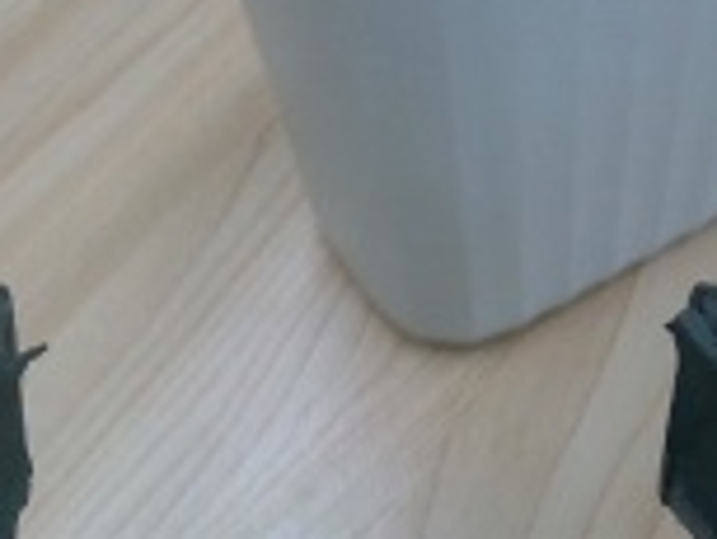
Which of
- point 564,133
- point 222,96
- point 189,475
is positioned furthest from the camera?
point 222,96

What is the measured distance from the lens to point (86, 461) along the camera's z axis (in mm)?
223

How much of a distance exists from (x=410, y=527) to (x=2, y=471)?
4.73 inches

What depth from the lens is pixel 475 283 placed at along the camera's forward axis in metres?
0.209

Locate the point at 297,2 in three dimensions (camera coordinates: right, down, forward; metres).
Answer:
(-0.010, -0.041, 0.165)

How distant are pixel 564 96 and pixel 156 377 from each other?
0.113 meters

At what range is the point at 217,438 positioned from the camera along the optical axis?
0.222 meters

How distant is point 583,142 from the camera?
0.189m

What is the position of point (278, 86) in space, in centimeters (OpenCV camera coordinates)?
(-1.6, -3.4, 19.9)

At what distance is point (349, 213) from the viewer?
207mm

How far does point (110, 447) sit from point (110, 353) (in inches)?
1.02

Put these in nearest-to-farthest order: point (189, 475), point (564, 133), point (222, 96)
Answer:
point (564, 133) < point (189, 475) < point (222, 96)

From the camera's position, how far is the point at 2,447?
9.6cm

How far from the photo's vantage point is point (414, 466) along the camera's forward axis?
21.1 centimetres

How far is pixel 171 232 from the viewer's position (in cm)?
26.1

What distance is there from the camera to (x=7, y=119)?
0.988ft

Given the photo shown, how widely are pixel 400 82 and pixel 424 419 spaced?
7.9 cm

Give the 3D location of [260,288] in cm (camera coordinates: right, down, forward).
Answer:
(-2.4, 0.5, 24.5)

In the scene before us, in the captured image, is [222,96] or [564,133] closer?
[564,133]

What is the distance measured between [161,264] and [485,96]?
0.112m

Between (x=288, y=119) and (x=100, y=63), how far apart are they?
0.413 feet

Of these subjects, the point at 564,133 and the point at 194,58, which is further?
the point at 194,58

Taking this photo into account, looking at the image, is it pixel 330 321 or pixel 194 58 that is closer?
pixel 330 321
